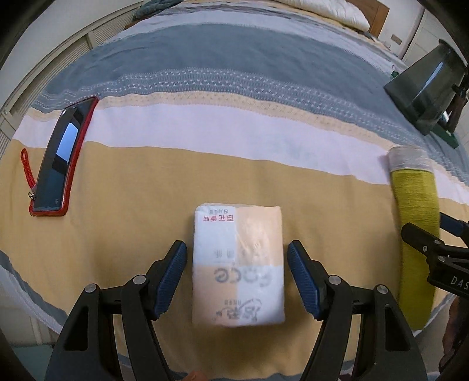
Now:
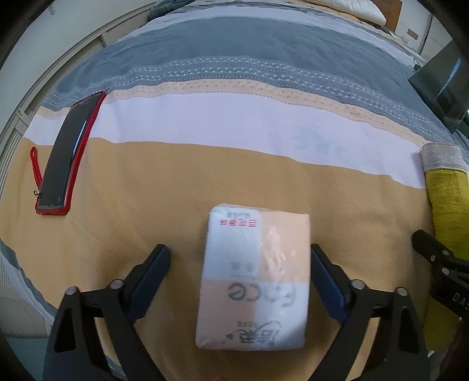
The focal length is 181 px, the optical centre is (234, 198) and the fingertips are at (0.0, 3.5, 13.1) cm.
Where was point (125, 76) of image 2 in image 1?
[116, 83]
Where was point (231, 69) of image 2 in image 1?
[217, 83]
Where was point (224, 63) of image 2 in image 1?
[210, 76]
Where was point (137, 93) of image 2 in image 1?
[130, 102]
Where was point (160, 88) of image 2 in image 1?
[152, 97]
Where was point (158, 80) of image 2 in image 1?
[149, 89]
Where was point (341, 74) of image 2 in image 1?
[315, 86]
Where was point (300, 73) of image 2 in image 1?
[278, 86]
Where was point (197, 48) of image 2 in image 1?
[185, 58]
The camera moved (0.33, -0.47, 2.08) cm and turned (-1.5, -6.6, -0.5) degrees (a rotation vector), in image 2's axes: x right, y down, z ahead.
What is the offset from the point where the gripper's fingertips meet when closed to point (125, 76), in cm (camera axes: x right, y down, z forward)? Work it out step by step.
Match in image 1: (116, 83)
Lens distortion: too large to triangulate
Depth by eye ≈ 16.2 cm
Right of the camera ≈ -14.3 cm
Down from the camera ≈ -15.7 cm
Offset = (right, down, depth) - fingertips = (-14.3, -15.7, 16.2) - (0.0, 3.5, 13.1) = (-14.3, -19.2, 3.1) cm
Between the fingers? no
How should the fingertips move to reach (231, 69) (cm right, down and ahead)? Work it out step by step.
Match in image 1: (217, 83)
Lens distortion: too large to triangulate
Depth by eye ≈ 14.2 cm
Right of the camera ≈ -0.3 cm
Down from the camera ≈ -12.3 cm
Offset = (right, down, depth) - fingertips = (-0.3, -12.3, 14.2) - (0.0, 3.5, 13.1) = (-0.3, -15.8, 1.1) cm
Between the fingers? no
